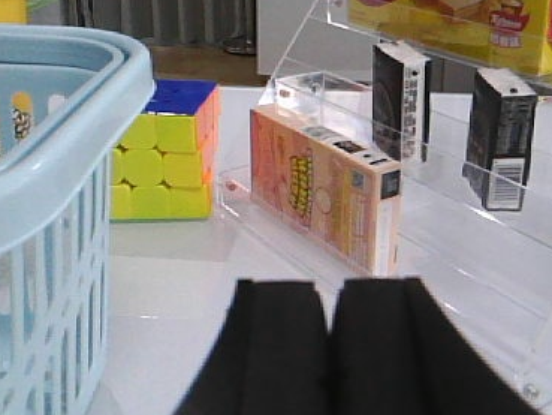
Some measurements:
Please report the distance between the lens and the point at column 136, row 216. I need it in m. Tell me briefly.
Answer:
Measured from the camera, the point at column 136, row 216 is 0.594 m away.
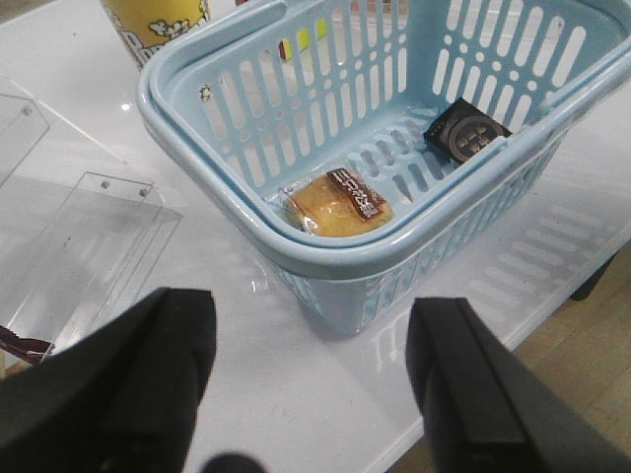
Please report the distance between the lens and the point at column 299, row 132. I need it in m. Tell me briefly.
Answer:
Measured from the camera, the point at column 299, row 132 is 0.455 m away.
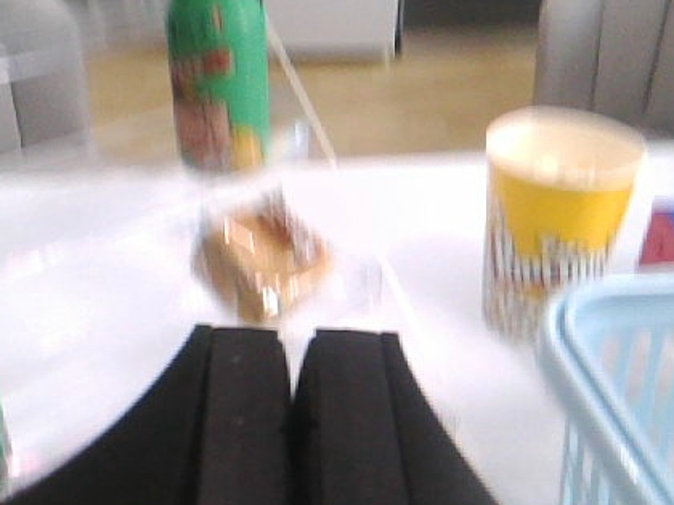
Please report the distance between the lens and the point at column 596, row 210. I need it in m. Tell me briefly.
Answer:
Measured from the camera, the point at column 596, row 210 is 0.587 m away.
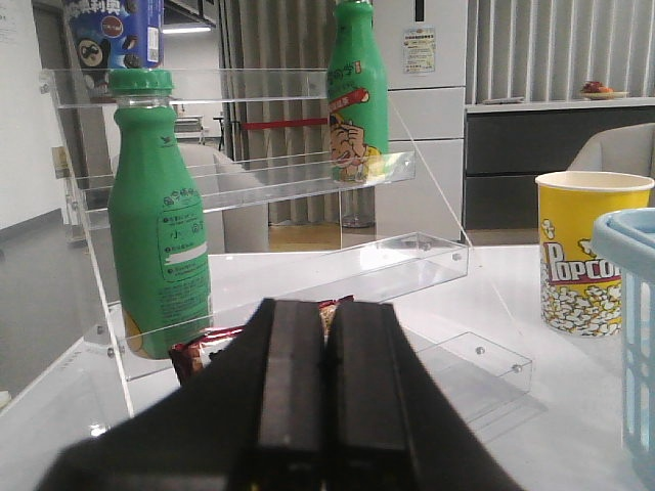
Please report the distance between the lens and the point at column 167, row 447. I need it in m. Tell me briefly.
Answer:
Measured from the camera, the point at column 167, row 447 is 0.063 m away.
